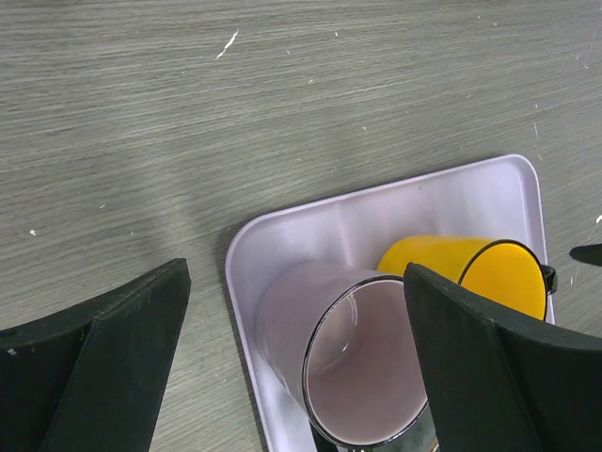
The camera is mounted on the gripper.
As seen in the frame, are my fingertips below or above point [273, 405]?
Above.
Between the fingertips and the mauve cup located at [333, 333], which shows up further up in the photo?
The fingertips.
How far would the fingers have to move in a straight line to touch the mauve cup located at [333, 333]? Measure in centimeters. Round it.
~13 centimeters.
